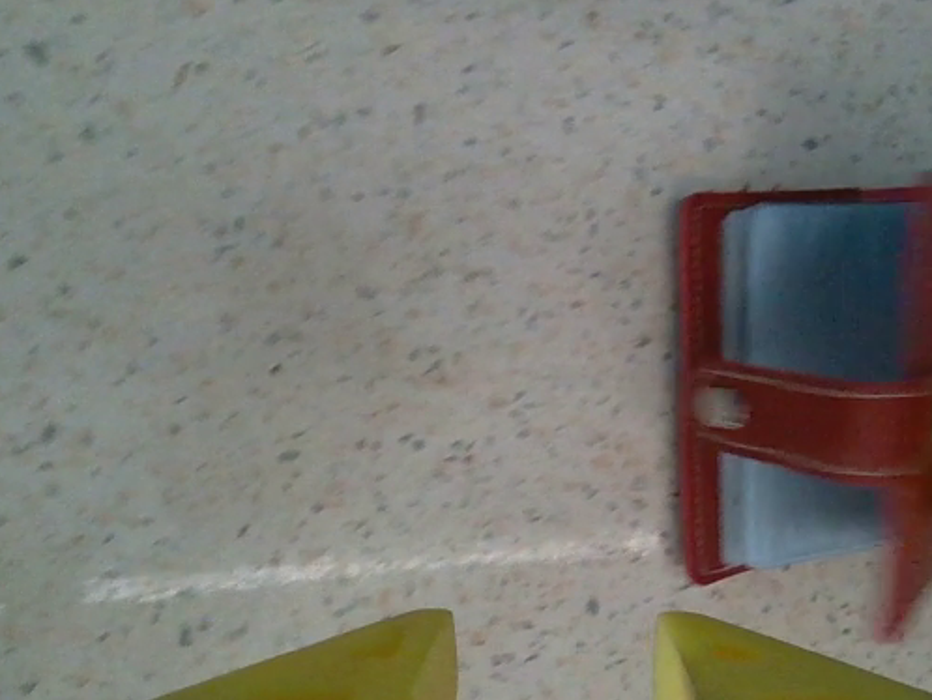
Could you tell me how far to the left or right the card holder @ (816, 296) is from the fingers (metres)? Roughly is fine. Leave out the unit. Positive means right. +0.07
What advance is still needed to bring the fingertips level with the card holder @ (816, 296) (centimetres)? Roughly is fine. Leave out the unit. 11
